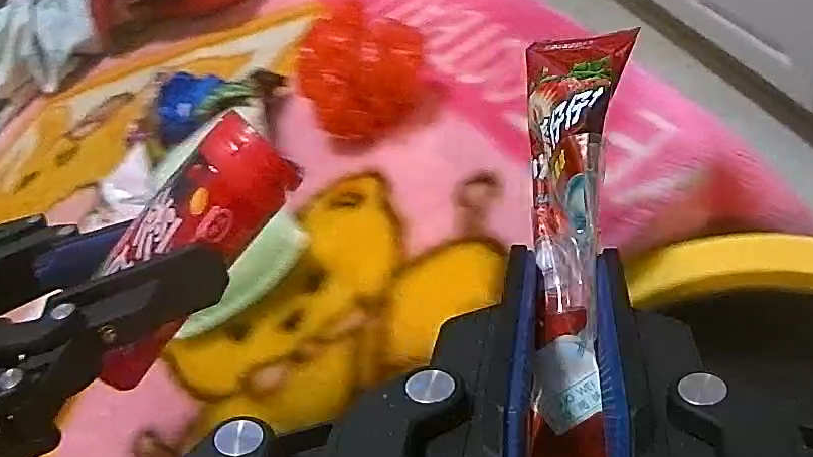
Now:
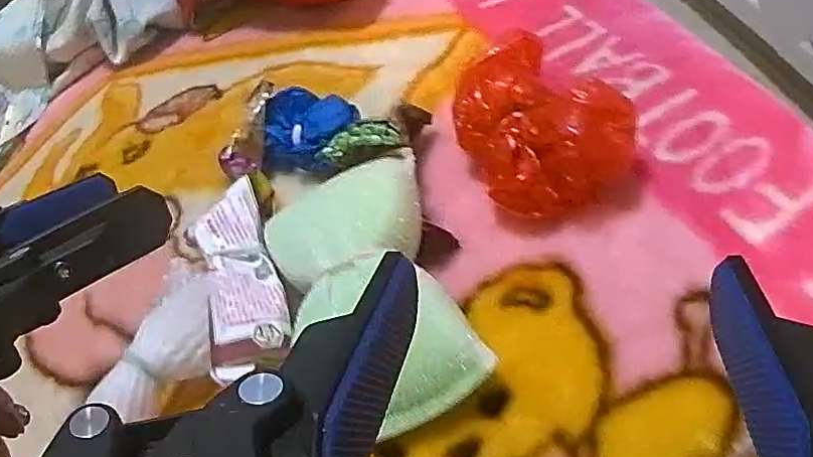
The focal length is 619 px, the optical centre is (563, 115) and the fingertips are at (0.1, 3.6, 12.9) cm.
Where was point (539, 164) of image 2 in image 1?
[348, 92]
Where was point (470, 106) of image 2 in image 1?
[302, 59]
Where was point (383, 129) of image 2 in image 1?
[237, 86]
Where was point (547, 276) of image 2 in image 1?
[363, 182]
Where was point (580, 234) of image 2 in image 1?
[392, 147]
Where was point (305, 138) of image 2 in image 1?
[189, 111]
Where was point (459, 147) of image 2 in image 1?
[304, 97]
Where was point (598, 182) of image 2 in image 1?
[403, 103]
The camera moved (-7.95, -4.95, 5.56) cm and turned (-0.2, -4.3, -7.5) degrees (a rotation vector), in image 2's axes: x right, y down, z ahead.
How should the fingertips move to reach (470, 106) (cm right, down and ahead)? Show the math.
In image 1: (302, 59)
Lens distortion: too large to triangulate
Depth ~ 30.8 cm
Right of the camera = (x - centre x) * depth / focal length = (470 - 563) * 30.8 / 619 = -4.6 cm
Down from the camera = (y - centre y) * depth / focal length = (106 - 115) * 30.8 / 619 = -0.4 cm
From the fingertips = (right, down, depth) - fingertips = (-4.6, -0.4, 30.8) - (0.1, 3.6, 12.9) = (-4.7, -4.0, 17.9) cm
Would closing now pinch that exact spot? no
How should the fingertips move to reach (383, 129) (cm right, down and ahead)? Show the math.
In image 1: (237, 86)
Lens distortion: too large to triangulate
Depth ~ 29.4 cm
Right of the camera ~ -8.8 cm
Down from the camera ~ 0.7 cm
From the fingertips = (right, down, depth) - fingertips = (-8.8, 0.7, 29.4) - (0.1, 3.6, 12.9) = (-8.9, -2.9, 16.5) cm
Would closing now pinch that exact spot? no
